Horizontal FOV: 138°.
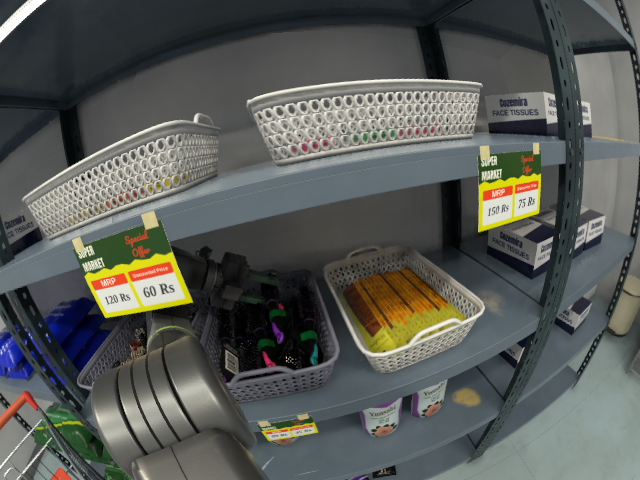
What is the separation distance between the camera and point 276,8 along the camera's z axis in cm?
46.0

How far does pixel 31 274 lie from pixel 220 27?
2.197 ft

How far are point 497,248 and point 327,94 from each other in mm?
687

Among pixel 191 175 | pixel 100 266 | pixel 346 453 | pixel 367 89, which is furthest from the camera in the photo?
pixel 346 453

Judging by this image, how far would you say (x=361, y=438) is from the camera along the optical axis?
64.4 centimetres

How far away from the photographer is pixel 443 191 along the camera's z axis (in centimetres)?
78.2

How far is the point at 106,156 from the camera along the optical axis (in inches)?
11.42

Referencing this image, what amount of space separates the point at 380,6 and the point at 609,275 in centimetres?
240.0

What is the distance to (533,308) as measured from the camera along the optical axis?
1.543ft

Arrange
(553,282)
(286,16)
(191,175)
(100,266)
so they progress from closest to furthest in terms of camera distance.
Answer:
(100,266) < (191,175) < (553,282) < (286,16)

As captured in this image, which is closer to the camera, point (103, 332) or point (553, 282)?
point (553, 282)

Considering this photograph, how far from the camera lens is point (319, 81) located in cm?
62.7

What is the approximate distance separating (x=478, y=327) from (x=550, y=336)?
2.307 ft

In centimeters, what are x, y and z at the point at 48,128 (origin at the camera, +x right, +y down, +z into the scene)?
(-89.9, -36.9, 48.9)

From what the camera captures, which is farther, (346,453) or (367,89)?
(346,453)

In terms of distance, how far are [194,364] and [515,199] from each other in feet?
1.408

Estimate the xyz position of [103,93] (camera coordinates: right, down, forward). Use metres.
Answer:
(-0.638, -0.432, 0.513)

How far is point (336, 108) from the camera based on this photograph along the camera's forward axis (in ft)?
1.100

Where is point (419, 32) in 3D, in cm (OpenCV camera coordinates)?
(30.3, -63.2, 59.6)

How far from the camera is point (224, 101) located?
0.605 meters

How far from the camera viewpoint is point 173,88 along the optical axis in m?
0.563

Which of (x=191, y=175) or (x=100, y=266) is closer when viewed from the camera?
(x=100, y=266)

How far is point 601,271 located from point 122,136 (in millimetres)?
1470
